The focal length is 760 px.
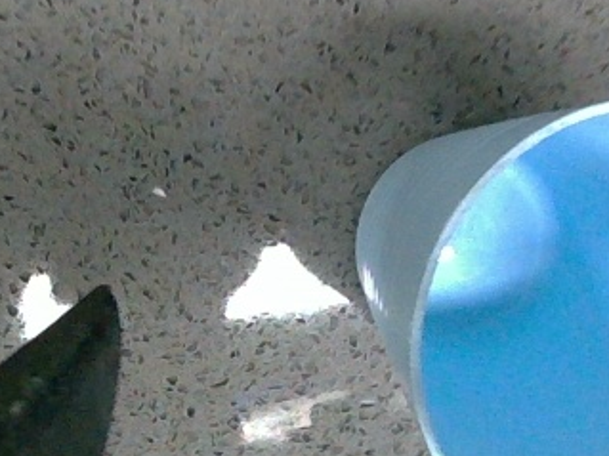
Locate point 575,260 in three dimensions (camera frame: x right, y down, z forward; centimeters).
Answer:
(6.7, 0.8, 18.8)

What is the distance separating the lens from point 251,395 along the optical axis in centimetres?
19.9

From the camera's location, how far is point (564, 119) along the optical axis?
0.115 m

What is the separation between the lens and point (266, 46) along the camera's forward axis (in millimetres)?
186

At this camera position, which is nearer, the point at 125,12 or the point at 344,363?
the point at 125,12

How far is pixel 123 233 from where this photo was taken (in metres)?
0.186

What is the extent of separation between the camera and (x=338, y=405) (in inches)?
8.03

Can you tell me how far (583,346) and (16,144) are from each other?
0.139 metres

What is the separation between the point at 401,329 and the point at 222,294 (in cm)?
7.9

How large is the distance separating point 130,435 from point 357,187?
84 mm

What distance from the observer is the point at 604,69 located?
0.202 metres

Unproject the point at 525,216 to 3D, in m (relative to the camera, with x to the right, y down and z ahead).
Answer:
(0.057, -0.003, 0.196)

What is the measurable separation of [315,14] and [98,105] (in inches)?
2.26

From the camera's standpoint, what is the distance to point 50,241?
183 millimetres

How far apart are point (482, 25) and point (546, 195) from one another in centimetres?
4.7

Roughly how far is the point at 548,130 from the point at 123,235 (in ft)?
0.358

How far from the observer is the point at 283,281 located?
7.71 inches

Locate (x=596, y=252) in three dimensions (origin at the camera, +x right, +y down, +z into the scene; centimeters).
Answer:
(7.0, 0.6, 18.1)

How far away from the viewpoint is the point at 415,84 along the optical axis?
0.194 m
